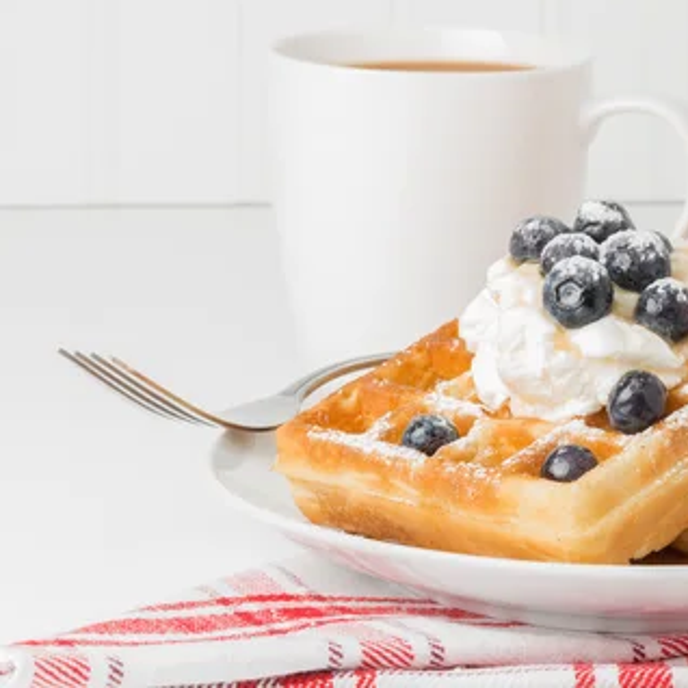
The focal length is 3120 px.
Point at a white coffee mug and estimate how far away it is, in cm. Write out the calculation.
Position in the image: (427, 169)
Opposite edges: (280, 239), (678, 100)
Size in the image = sqrt((678 - 280)**2 + (239 - 100)**2) = 422 px
Actual size ~ 11.7 cm
Depth = focal length * actual size / size in the image = 3120 * 11.7 / 422 = 86.5 cm
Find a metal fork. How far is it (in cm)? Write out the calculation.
Position in the image: (206, 416)
Opposite edges: (59, 351), (384, 360)
Size in the image = sqrt((384 - 59)**2 + (360 - 351)**2) = 325 px
Actual size ~ 7.9 cm
Depth = focal length * actual size / size in the image = 3120 * 7.9 / 325 = 75.8 cm
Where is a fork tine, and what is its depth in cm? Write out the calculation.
Position in the image: (115, 384)
Opposite edges: (59, 349), (182, 420)
Size in the image = sqrt((182 - 59)**2 + (420 - 349)**2) = 142 px
Actual size ~ 3.5 cm
Depth = focal length * actual size / size in the image = 3120 * 3.5 / 142 = 76.9 cm
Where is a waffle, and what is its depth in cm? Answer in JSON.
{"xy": [632, 472], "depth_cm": 66.8}
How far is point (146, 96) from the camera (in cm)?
126.5
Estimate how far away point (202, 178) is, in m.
1.268
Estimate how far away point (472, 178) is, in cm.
86.7
